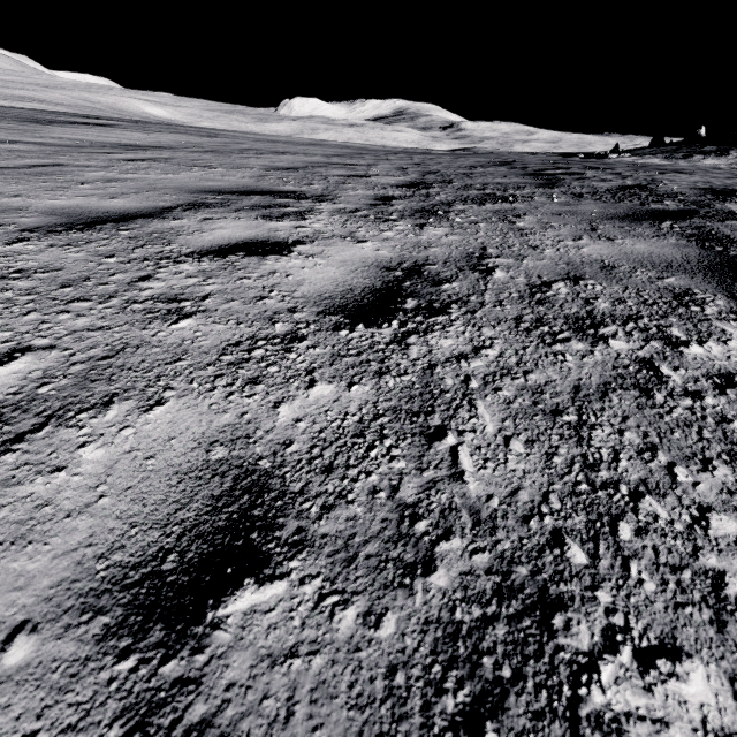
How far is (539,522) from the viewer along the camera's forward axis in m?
0.90

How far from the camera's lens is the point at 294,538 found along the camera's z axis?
33.4 inches

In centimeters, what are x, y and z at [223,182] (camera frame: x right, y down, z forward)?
(-170, -218, 433)

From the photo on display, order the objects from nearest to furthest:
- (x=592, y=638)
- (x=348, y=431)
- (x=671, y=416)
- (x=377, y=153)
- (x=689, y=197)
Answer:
1. (x=592, y=638)
2. (x=348, y=431)
3. (x=671, y=416)
4. (x=689, y=197)
5. (x=377, y=153)

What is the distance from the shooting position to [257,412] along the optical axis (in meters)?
1.17

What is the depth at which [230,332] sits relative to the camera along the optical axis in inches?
60.7

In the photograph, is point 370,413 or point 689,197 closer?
point 370,413

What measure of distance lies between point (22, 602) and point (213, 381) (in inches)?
27.9

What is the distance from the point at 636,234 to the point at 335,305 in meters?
2.70

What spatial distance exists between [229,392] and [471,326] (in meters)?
1.10

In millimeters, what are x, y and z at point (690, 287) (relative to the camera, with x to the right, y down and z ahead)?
(1825, -460, 2090)

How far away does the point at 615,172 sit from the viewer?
748cm

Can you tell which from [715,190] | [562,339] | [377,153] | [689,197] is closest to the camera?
[562,339]

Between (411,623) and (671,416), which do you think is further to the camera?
(671,416)

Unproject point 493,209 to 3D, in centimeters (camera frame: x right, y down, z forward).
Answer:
(130, -166, 383)

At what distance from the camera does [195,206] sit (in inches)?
124

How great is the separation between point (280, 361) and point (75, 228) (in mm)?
2049

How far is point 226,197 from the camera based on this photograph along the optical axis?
11.7ft

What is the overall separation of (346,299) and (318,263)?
1.72ft

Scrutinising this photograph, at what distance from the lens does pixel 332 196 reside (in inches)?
160

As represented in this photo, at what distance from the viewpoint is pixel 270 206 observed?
132 inches

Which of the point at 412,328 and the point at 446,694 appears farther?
the point at 412,328

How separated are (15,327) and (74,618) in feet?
4.18
